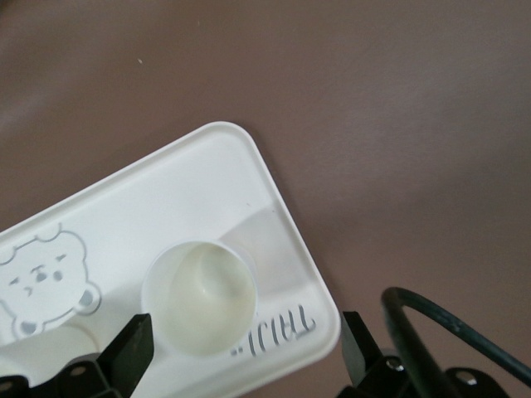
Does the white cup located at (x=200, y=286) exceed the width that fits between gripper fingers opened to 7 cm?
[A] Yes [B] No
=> A
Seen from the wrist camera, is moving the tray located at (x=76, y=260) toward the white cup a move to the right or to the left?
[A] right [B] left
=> A
